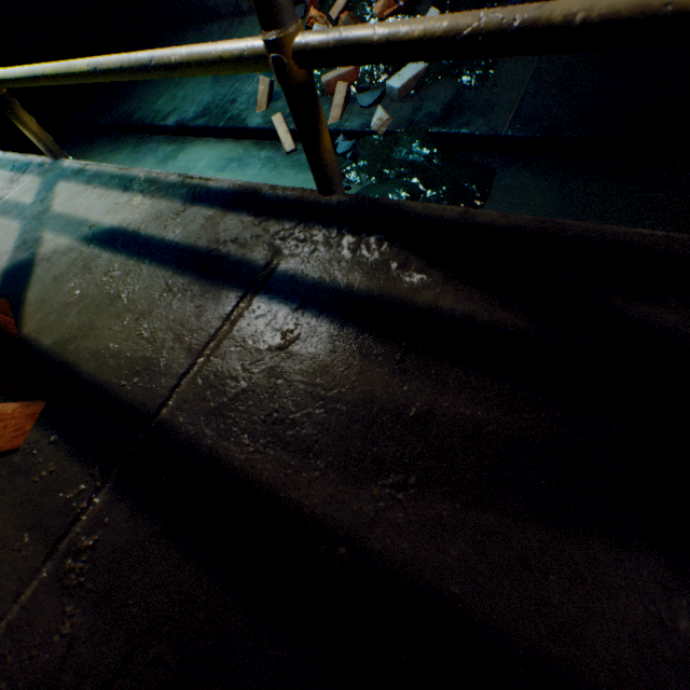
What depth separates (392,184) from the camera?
212 cm

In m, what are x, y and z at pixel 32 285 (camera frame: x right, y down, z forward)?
(-0.80, -0.15, 0.88)

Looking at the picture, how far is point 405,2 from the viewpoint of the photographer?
106 inches

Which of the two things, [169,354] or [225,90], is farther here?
[225,90]

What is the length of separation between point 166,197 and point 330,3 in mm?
3279

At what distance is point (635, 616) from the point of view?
32cm

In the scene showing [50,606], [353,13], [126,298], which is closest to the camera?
[50,606]

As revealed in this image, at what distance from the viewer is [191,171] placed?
3139 millimetres

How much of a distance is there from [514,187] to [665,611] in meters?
2.20

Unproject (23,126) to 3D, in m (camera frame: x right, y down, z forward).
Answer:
(-1.13, -0.76, 1.21)

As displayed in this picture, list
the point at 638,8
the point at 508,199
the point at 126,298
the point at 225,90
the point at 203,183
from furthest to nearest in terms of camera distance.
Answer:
the point at 225,90, the point at 508,199, the point at 203,183, the point at 126,298, the point at 638,8

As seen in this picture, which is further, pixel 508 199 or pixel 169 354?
pixel 508 199

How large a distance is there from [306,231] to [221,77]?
4070mm

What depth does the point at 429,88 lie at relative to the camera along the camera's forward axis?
2.54 metres

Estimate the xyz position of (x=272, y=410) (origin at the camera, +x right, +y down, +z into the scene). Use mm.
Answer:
(-111, 99, 525)

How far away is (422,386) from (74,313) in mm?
785

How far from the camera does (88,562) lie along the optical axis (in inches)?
18.6

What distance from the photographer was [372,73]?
2699mm

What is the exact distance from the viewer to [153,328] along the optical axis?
687 mm

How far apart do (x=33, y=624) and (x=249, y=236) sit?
71 centimetres

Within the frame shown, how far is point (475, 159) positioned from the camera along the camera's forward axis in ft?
7.39

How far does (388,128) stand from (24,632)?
2.88 metres

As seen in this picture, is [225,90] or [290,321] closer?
[290,321]
